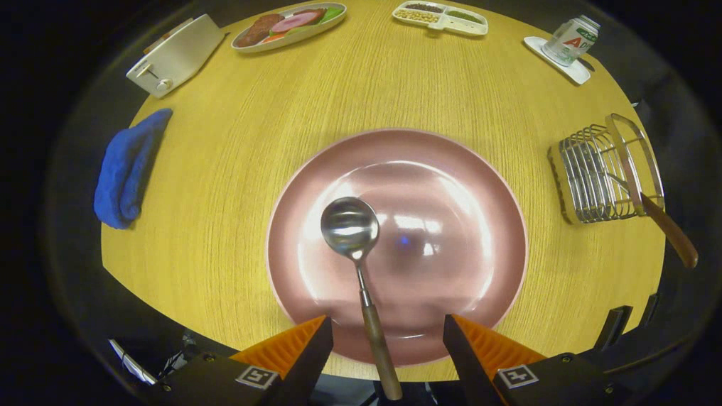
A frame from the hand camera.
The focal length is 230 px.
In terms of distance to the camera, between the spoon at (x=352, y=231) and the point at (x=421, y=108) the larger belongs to the point at (x=421, y=108).
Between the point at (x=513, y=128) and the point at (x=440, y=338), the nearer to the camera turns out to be the point at (x=440, y=338).
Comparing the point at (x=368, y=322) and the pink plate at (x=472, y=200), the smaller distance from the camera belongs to the point at (x=368, y=322).
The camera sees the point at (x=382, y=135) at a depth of 0.170 m.
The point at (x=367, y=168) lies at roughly 0.181 m from the camera.
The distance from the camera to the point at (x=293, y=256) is 0.173 m.
